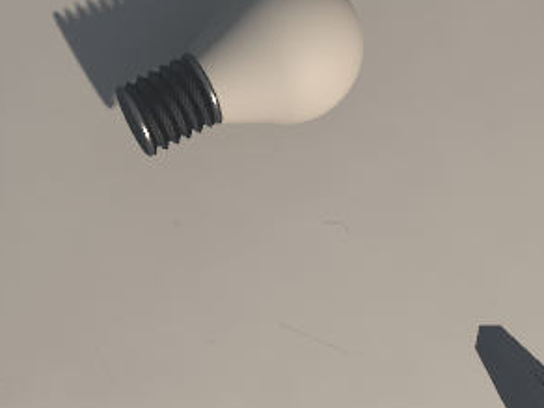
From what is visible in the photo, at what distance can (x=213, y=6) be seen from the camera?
0.283 m

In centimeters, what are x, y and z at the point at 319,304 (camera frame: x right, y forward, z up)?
(1.6, 28.4, -3.6)

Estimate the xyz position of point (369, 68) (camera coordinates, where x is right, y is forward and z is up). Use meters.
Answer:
(0.036, 0.295, 0.050)

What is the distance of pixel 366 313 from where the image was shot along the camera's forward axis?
28.7 centimetres

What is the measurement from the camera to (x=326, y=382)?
0.926 feet

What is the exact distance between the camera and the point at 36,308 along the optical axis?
0.855 feet

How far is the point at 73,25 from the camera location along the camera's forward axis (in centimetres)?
27.1

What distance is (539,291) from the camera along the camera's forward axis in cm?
30.3

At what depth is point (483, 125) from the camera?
30.3 cm

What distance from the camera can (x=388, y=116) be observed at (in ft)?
0.968

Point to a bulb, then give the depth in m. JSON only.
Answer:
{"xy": [254, 62], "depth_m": 0.238}
